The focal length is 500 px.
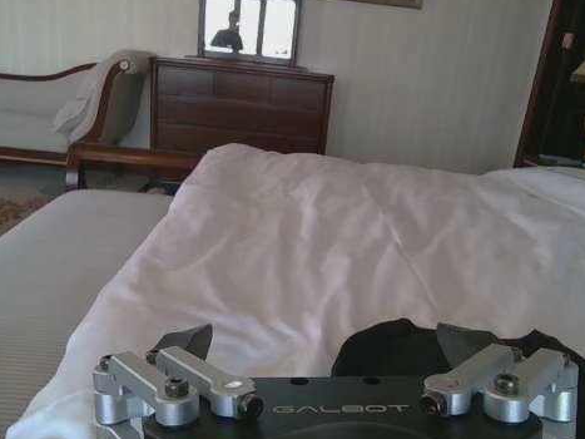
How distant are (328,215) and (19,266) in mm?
695

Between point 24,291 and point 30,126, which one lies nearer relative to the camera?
point 24,291

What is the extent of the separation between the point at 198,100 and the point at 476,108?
2.065 m

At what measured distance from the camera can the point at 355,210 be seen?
1144 mm

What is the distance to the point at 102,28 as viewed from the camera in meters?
3.434

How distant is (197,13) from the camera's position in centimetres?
342.4

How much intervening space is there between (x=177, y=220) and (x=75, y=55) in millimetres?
3090

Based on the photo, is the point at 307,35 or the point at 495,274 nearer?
the point at 495,274

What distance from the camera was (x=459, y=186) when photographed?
155.8 cm

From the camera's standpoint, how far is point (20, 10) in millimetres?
3376

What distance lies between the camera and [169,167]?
1.784 m

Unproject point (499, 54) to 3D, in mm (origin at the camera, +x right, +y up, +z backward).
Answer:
(1516, 1209, -3588)

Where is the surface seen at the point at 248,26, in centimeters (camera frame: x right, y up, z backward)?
(-30.5, 134.2, -344.5)

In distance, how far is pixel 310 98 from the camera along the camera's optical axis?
3169mm

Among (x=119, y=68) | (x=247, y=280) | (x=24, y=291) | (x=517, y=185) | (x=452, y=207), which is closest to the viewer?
(x=247, y=280)

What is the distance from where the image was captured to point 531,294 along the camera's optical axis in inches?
31.86

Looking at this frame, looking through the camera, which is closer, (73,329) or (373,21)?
(73,329)

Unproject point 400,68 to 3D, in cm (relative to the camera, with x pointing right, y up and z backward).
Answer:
(78.7, 110.3, -359.5)

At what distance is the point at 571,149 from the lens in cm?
345.7

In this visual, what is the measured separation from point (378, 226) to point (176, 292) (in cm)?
52.9

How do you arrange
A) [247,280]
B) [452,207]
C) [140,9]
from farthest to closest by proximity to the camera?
[140,9], [452,207], [247,280]

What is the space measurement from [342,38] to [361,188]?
2.494m

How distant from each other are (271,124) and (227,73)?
1.375 ft
